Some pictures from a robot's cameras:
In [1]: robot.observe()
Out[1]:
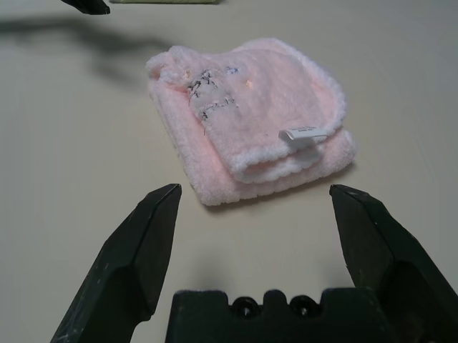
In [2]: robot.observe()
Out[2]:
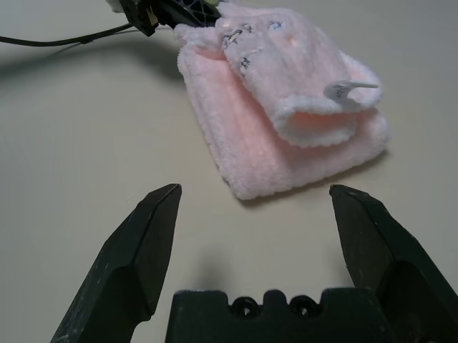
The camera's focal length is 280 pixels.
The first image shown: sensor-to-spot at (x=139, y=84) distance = 27.1 centimeters
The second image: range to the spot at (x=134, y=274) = 7.7 centimeters
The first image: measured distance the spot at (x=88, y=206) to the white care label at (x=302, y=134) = 14.8 centimeters
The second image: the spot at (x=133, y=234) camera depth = 8.5 centimeters
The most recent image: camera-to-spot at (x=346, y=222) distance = 10.5 centimeters
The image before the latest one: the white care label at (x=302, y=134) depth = 19.5 centimeters
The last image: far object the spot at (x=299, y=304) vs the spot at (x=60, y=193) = The spot at (x=60, y=193)
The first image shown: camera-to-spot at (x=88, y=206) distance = 17.4 centimeters
